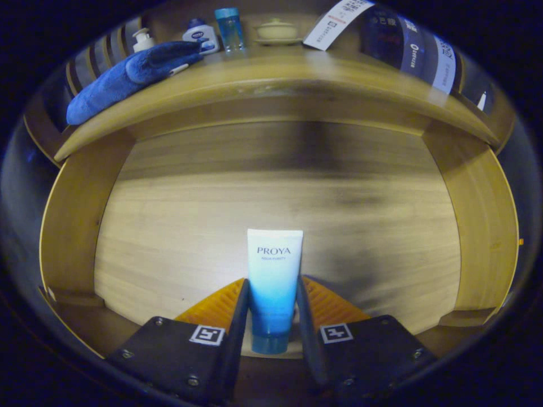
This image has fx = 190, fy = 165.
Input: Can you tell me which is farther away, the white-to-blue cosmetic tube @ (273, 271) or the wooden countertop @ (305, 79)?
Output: the white-to-blue cosmetic tube
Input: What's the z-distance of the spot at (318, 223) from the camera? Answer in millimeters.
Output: ~172 millimeters
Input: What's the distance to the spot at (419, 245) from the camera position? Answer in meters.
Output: ~0.15 meters
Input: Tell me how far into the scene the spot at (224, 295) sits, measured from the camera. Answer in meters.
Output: ~0.11 meters
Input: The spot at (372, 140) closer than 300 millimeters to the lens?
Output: yes
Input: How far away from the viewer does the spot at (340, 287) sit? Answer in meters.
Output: ~0.14 meters
